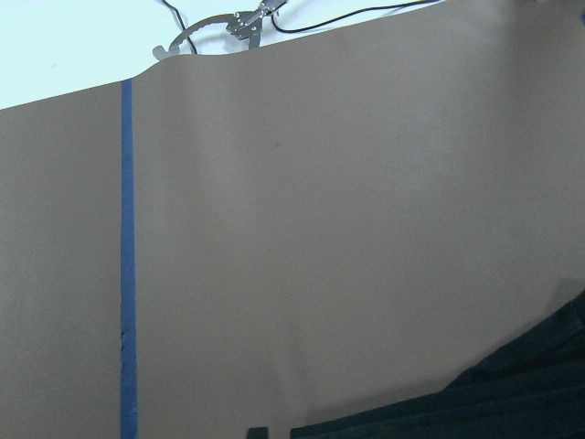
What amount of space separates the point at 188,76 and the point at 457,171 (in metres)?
0.241

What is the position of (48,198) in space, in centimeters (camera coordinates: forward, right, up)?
(33.6, -19.3, 1.9)

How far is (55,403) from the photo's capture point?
0.258 metres

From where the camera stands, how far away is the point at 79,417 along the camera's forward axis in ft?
0.827

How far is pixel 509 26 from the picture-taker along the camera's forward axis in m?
0.366

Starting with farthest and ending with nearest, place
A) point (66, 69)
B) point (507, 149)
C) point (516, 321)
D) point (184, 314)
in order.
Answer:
point (66, 69), point (507, 149), point (184, 314), point (516, 321)

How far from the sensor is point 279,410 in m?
0.242

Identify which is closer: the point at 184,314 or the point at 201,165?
the point at 184,314

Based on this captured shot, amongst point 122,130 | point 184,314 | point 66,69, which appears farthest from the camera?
point 66,69

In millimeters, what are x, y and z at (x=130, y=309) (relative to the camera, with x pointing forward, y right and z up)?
(282, -108, -58)

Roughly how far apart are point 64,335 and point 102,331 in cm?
2.6

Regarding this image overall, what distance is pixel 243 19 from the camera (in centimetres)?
54.1

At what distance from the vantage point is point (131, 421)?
24.8 centimetres

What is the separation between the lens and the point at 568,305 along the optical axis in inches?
9.82

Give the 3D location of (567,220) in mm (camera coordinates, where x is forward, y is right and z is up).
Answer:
(277, 179, 1)

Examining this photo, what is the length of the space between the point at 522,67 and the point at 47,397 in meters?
0.418

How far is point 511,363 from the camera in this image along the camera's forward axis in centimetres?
23.6

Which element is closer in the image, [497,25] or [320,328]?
[320,328]

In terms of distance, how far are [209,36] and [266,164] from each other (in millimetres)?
333

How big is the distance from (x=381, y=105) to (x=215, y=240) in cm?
17.0

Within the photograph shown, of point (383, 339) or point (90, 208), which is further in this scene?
point (90, 208)

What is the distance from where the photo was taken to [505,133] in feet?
1.034

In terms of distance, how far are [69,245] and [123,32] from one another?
0.412 metres
